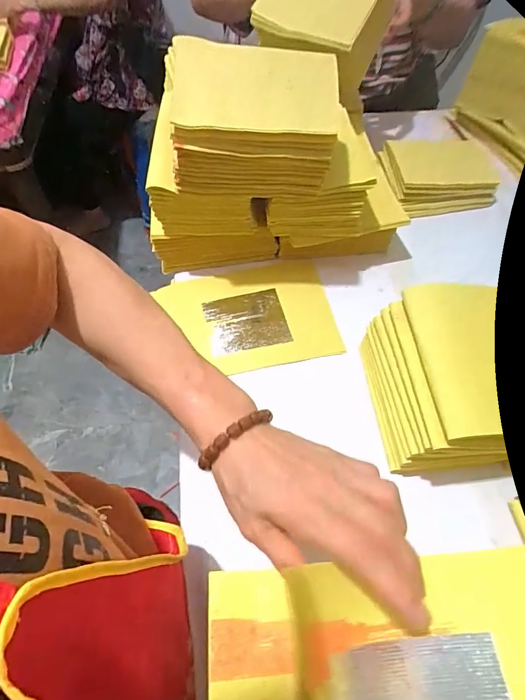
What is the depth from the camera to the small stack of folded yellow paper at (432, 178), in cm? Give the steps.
Edge pixels: (387, 180), (499, 175)
Physical size across the line of sight ≈ 18.2 cm
Size in the image = √((499 - 387)² + (180 - 175)²) = 112 px
Focal length ≈ 410 px
Distance = focal length × physical size / size in the image = 410 × 18.2 / 112 = 66.6 cm
